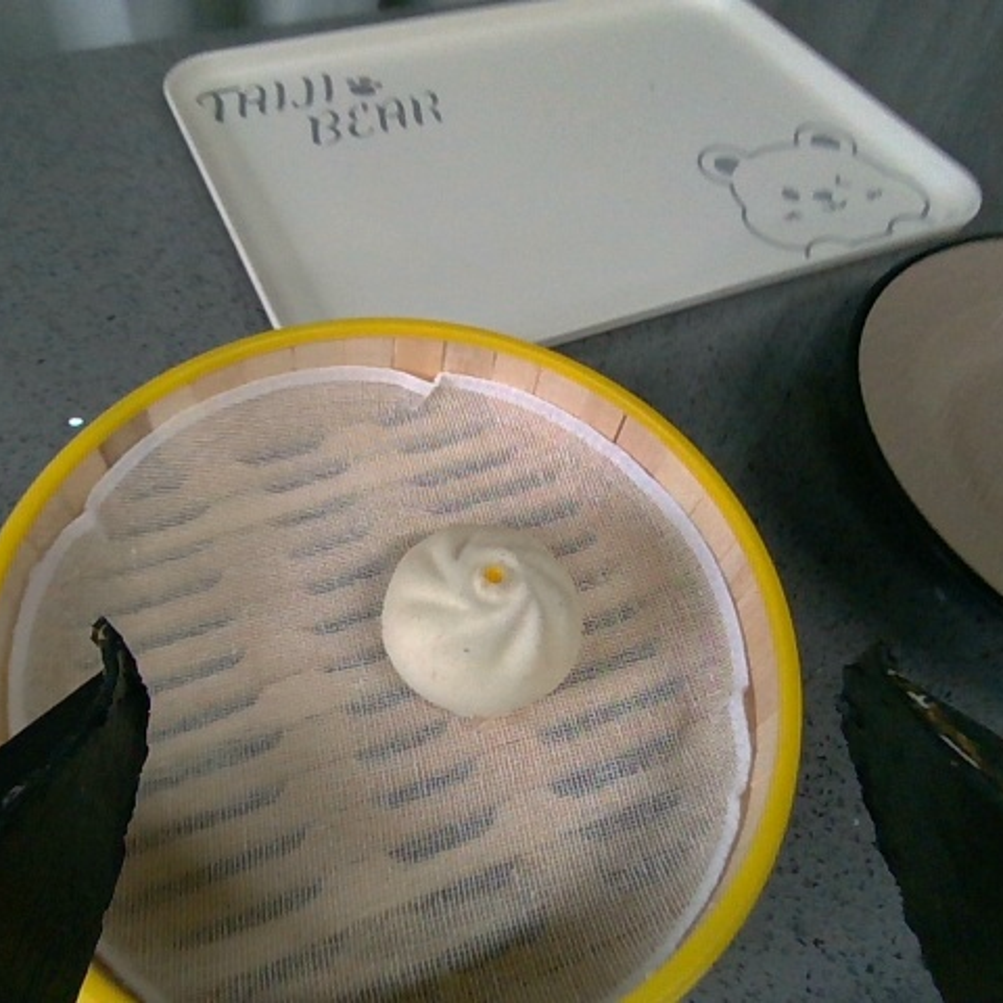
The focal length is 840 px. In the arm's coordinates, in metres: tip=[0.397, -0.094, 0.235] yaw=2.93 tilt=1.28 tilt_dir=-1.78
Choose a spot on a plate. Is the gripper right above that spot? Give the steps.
Plate: at (972, 335)
Spot straight below the gripper: (428, 978)
Offset right in the picture ~ 0.228 m
Offset up in the picture ~ 0.241 m
Picture right, in the arm's axes = (cos(yaw), sin(yaw)) = (cos(2.93), sin(2.93)) = (-0.978, 0.210)
Picture up, in the arm's axes = (-sin(yaw), cos(yaw)) = (-0.210, -0.978)
Move = offset right * picture right + offset up * picture up = 0.228 * (-0.978, 0.210) + 0.241 * (-0.210, -0.978) = (-0.274, -0.188) m
Target = tip + move = (0.397, -0.094) + (-0.274, -0.188) = (0.123, -0.282) m
Length of the move = sqrt((-0.274)**2 + (-0.188)**2) = 0.332 m
Lined up (within 0.02 m)? 0.332 >= 0.02, so no
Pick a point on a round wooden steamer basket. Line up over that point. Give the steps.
Round wooden steamer basket: at (425, 350)
Spot straight below the gripper: (428, 978)
Offset right in the picture ~ -0.004 m
Offset up in the picture ~ 0.179 m
Picture right, in the arm's axes = (cos(yaw), sin(yaw)) = (cos(2.93), sin(2.93)) = (-0.978, 0.210)
Picture up, in the arm's axes = (-sin(yaw), cos(yaw)) = (-0.210, -0.978)
Move = offset right * picture right + offset up * picture up = -0.004 * (-0.978, 0.210) + 0.179 * (-0.210, -0.978) = (-0.034, -0.176) m
Target = tip + move = (0.397, -0.094) + (-0.034, -0.176) = (0.363, -0.270) m
Length of the move = sqrt((-0.034)**2 + (-0.176)**2) = 0.179 m
Lined up before moving (within 0.02 m)? 0.179 >= 0.02, so no
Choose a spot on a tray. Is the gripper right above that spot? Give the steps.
Tray: at (550, 172)
Spot straight below the gripper: (428, 978)
Offset right in the picture ~ 0.067 m
Offset up in the picture ~ 0.393 m
Picture right, in the arm's axes = (cos(yaw), sin(yaw)) = (cos(2.93), sin(2.93)) = (-0.978, 0.210)
Picture up, in the arm's axes = (-sin(yaw), cos(yaw)) = (-0.210, -0.978)
Move = offset right * picture right + offset up * picture up = 0.067 * (-0.978, 0.210) + 0.393 * (-0.210, -0.978) = (-0.148, -0.370) m
Target = tip + move = (0.397, -0.094) + (-0.148, -0.370) = (0.249, -0.464) m
Length of the move = sqrt((-0.148)**2 + (-0.370)**2) = 0.399 m
Lined up (within 0.02 m)? 0.399 >= 0.02, so no
